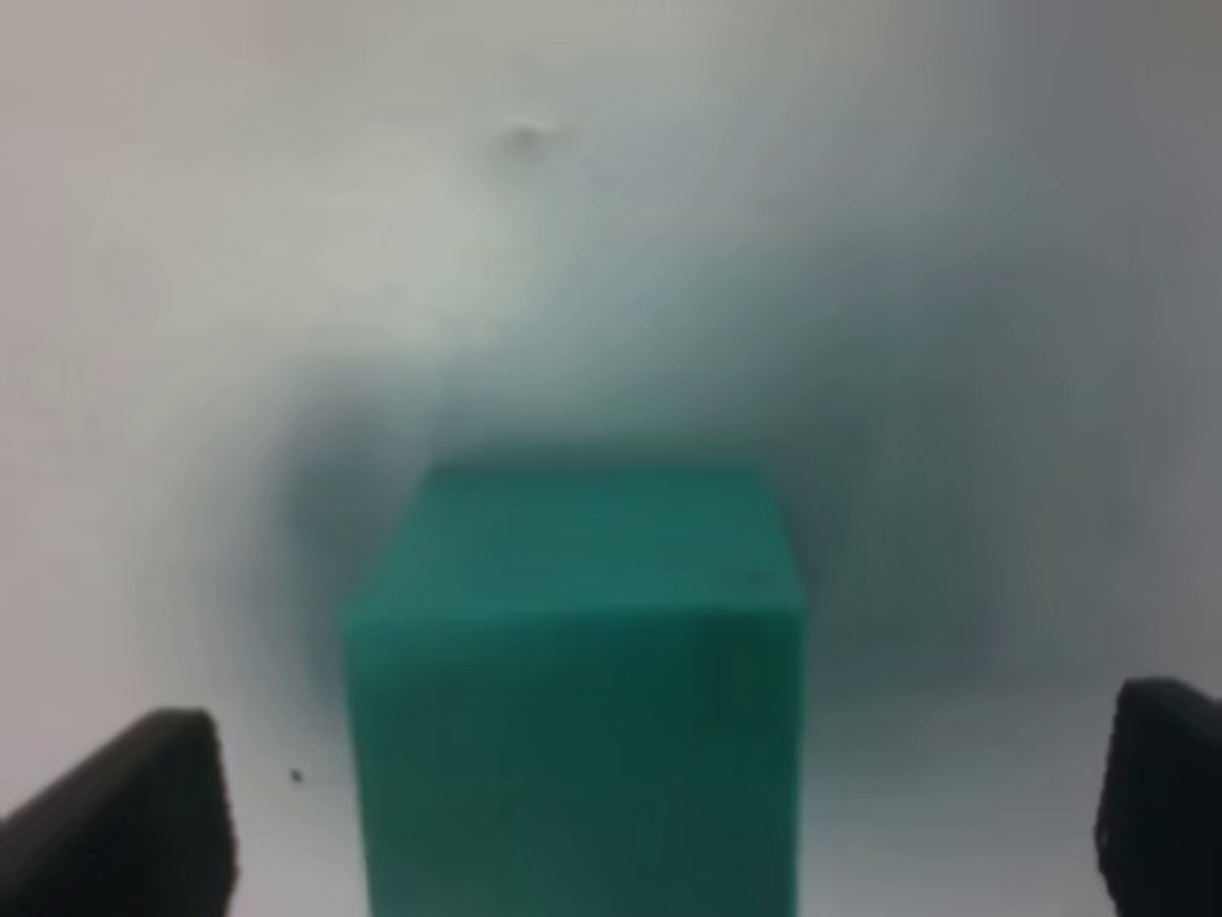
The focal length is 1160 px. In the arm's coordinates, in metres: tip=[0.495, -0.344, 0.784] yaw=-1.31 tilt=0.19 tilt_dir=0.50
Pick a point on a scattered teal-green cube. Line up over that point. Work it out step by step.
Scattered teal-green cube: pixel (571, 688)
Going straight down, the gripper lands at: (639, 749)
Error right in the image ≈ -0.006 m
Error up in the image ≈ 0.013 m
Image right, in the arm's axes = (cos(yaw), sin(yaw)) = (cos(-1.31), sin(-1.31)) = (0.258, -0.966)
Image up, in the arm's axes = (-sin(yaw), cos(yaw)) = (0.966, 0.258)
Move = error right · image right + error up · image up = -0.006 · (0.258, -0.966) + 0.013 · (0.966, 0.258) = (0.011, 0.009) m
New position = tip + move = (0.495, -0.344) + (0.011, 0.009) = (0.506, -0.335) m
Length of the move = √(0.011² + 0.009²) = 0.014 m
Already lined up (within 0.02 m)? 0.014 < 0.02, so yes
